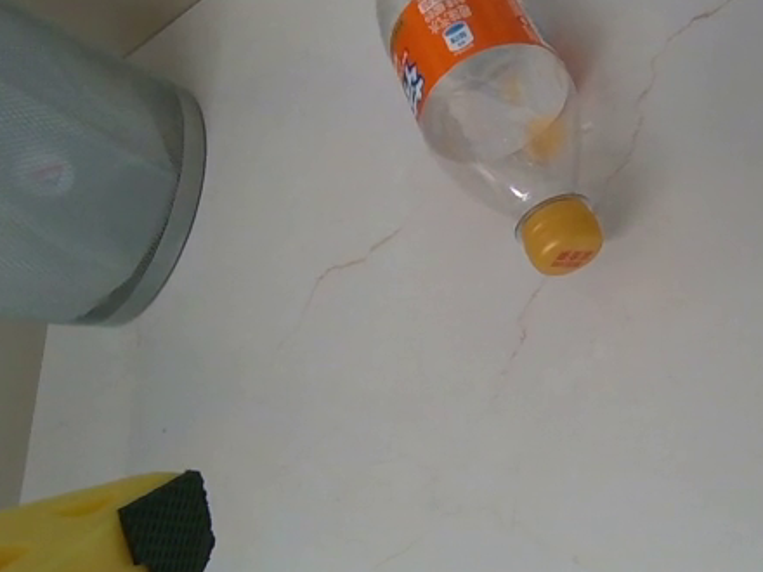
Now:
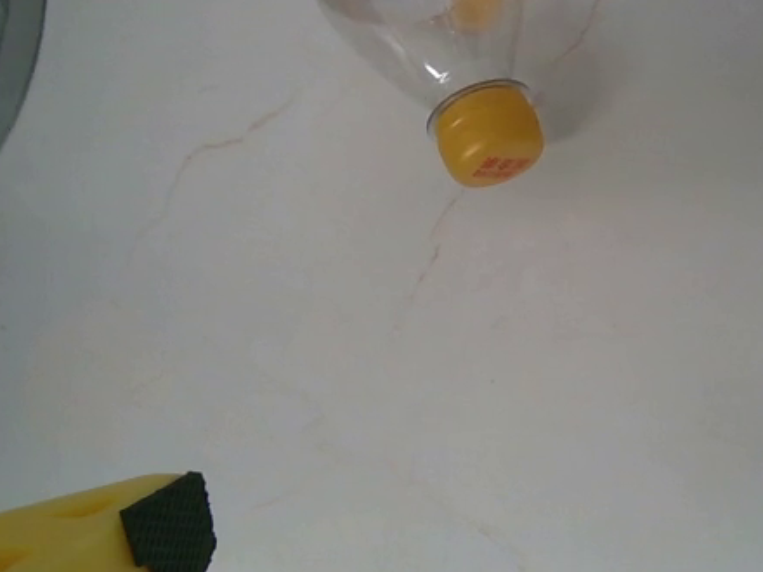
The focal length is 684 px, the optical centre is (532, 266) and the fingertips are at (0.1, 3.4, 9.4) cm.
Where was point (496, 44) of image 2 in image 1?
[563, 169]
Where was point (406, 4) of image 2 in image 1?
[495, 146]
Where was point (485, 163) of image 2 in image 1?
[560, 255]
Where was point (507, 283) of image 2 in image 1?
[582, 352]
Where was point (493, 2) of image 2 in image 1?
[558, 139]
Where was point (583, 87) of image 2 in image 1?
[631, 195]
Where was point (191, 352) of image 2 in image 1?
[324, 436]
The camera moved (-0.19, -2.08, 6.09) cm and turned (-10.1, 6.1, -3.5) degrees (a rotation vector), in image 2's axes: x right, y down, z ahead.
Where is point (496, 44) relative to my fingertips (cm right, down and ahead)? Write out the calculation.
In image 1: (563, 169)
Lens distortion: small
With the camera's turn undone = (563, 169) rotated by (10.1, -6.1, 3.5) degrees = (500, 41)
Shift in x = 500 - 496 = 4 px, too small to triangulate
Estimated depth ≈ 20.1 cm
Right of the camera = (x - centre x) × depth / focal length = (496 - 532) × 20.1 / 684 = -1.1 cm
Down from the camera = (y - centre y) × depth / focal length = (44 - 266) × 20.1 / 684 = -6.5 cm
From the fingertips = (right, down, depth) - fingertips = (-1.1, -6.5, 20.1) - (0.1, 3.4, 9.4) = (-1.2, -9.9, 10.7) cm
Between the fingers? no
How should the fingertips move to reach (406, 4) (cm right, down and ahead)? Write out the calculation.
In image 1: (495, 146)
Lens distortion: small, but there's too little parallax to triangulate reliably
Estimated depth ≈ 19.8 cm
Right of the camera = (x - centre x) × depth / focal length = (406 - 532) × 19.8 / 684 = -3.6 cm
Down from the camera = (y - centre y) × depth / focal length = (4 - 266) × 19.8 / 684 = -7.6 cm
From the fingertips = (right, down, depth) - fingertips = (-3.6, -7.6, 19.8) - (0.1, 3.4, 9.4) = (-3.7, -11.0, 10.4) cm
Between the fingers? no
